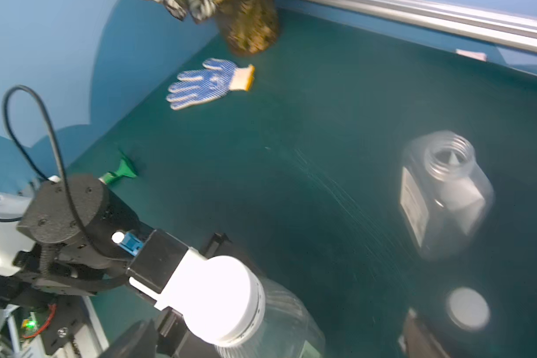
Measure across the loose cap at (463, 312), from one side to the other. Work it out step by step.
Real span ≈ 4.2 cm
Edge pixels: (454, 322), (481, 295)
Span in the image = √((481 - 454)² + (322 - 295)²) = 38 px
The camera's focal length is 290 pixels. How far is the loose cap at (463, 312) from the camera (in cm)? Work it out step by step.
Distance from the camera = focal length × real span / span in the image = 290 × 4.2 / 38 = 32.1 cm
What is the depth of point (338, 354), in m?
0.348
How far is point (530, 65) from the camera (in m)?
0.475
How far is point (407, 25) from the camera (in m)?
0.582
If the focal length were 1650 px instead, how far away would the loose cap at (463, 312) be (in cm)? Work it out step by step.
Distance from the camera = focal length × real span / span in the image = 1650 × 4.2 / 38 = 182.4 cm
